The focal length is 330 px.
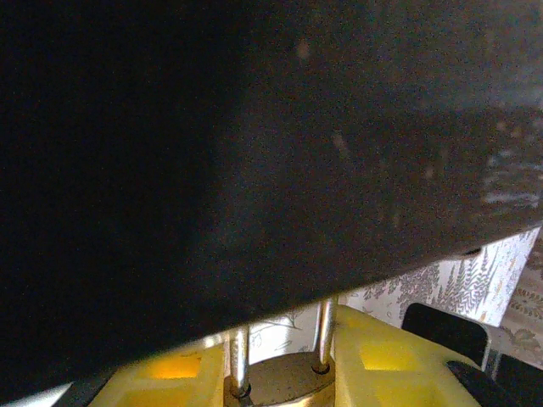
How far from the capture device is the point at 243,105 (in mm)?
43

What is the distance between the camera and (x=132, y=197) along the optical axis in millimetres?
41

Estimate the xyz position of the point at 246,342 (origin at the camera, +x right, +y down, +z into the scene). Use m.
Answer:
(-0.006, 0.030, 0.071)

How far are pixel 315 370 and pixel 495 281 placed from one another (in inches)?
15.10

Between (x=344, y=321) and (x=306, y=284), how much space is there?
0.112 feet

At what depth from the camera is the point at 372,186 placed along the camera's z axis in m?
0.051

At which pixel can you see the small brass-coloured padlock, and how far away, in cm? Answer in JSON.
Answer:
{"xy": [276, 383], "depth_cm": 7.8}

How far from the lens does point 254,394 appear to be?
7.5 centimetres

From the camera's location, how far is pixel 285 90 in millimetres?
44

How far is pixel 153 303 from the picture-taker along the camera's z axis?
46mm

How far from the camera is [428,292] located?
25.9 centimetres

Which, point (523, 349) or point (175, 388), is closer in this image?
point (175, 388)

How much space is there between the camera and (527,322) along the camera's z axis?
1.530 ft

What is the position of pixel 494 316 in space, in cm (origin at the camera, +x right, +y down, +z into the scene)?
(27.8, 14.3, 41.4)

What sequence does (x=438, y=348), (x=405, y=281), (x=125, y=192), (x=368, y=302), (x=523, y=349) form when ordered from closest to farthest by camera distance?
1. (x=125, y=192)
2. (x=438, y=348)
3. (x=368, y=302)
4. (x=405, y=281)
5. (x=523, y=349)

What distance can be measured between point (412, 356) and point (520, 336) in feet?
1.772

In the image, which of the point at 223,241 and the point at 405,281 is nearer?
the point at 223,241

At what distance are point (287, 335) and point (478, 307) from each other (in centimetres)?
29.4
